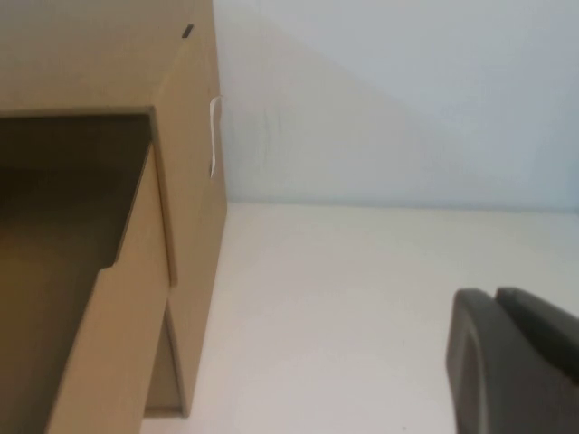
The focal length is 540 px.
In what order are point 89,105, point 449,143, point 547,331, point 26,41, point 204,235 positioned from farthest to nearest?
point 449,143, point 204,235, point 26,41, point 89,105, point 547,331

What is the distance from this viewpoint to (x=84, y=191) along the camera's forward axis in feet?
1.442

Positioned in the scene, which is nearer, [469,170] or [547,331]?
[547,331]

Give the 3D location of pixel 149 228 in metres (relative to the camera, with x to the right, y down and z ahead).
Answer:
(-0.081, 0.003, 0.336)

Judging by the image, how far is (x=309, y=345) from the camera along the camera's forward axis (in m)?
0.540

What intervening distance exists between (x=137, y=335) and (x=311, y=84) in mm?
439

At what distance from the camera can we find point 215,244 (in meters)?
0.632

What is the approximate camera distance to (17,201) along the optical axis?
1.414 feet

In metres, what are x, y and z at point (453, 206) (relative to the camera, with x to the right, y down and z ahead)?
(0.235, -0.023, 0.752)

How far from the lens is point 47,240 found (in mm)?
399

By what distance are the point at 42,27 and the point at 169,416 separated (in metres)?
0.353

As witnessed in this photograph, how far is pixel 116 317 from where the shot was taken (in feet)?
0.899

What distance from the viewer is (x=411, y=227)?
709 millimetres

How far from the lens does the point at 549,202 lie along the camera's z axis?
73.5cm

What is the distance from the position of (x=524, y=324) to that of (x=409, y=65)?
0.608m

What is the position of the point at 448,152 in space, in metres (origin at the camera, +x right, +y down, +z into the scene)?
(0.214, -0.092, 0.708)

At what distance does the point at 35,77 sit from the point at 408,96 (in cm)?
44.2

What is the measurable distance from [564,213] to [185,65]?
0.550 metres

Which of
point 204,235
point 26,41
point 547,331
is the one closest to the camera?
point 547,331

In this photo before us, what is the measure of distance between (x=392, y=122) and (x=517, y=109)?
15.0cm

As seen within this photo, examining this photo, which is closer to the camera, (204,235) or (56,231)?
(56,231)

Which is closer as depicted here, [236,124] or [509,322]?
[509,322]

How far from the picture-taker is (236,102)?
69.0cm
